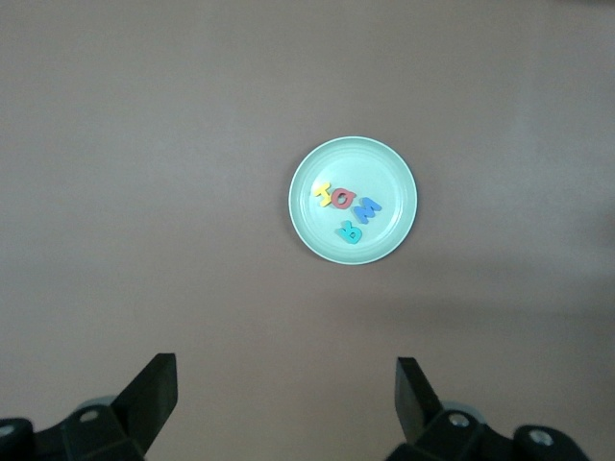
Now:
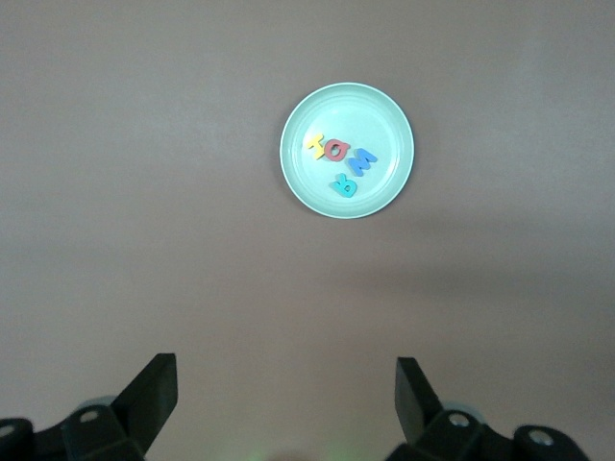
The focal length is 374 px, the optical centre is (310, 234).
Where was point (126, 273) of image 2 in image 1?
[130, 312]
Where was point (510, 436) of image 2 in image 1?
on the gripper
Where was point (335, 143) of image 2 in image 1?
[342, 192]
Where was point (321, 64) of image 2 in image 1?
[330, 119]
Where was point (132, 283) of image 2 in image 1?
[135, 323]
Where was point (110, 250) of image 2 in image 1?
[116, 288]
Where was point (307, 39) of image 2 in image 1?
[318, 96]
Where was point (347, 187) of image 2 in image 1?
[352, 234]
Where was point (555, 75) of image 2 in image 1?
[548, 135]
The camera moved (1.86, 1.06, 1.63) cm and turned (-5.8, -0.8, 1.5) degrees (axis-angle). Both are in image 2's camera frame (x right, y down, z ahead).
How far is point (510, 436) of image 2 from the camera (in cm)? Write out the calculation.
In image 1: it moves with the camera, so can't triangulate
Depth: about 62.5 cm
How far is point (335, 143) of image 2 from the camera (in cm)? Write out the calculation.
In image 1: (342, 192)
Lens distortion: small
Corrected for the turn = (342, 192) rotated by (5.8, 0.8, -1.5) degrees = (346, 152)
Shift in x = 346 - 335 = 11 px
Pixels from centre = 346 - 310 = 36 px
Depth = (focal length * move right - pixels from centre * move ahead) / shift = (374 * 1.86 - 36 * 1.63) / 11 = (695.64 - 58.68) / 11 = 636.96 / 11 = 57.9 cm
